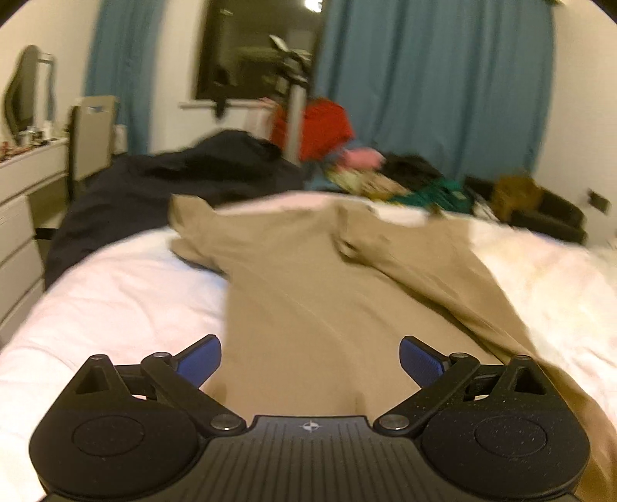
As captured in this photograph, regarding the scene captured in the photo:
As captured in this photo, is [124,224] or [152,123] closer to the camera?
[124,224]

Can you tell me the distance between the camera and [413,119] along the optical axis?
1380mm

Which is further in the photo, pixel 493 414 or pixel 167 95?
pixel 167 95

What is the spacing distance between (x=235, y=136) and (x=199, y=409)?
0.472 meters

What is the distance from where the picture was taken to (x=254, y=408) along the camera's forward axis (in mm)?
207

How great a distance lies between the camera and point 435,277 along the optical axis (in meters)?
0.362

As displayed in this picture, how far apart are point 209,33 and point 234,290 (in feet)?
6.161

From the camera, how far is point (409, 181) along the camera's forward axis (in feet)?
4.156

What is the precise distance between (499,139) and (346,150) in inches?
42.41

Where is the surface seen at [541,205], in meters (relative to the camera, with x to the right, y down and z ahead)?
(1.421, -0.397, 1.309)

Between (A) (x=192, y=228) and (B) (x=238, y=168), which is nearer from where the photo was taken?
(A) (x=192, y=228)

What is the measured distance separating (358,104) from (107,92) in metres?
1.570

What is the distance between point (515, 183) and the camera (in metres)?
1.322

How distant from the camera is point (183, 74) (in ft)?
4.324

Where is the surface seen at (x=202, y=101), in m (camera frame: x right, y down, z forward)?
(-0.651, -1.007, 1.408)

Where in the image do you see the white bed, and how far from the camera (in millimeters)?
(116, 301), 269 millimeters

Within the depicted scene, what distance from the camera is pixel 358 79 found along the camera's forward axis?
124.6 cm

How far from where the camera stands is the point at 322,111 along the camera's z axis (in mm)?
1092
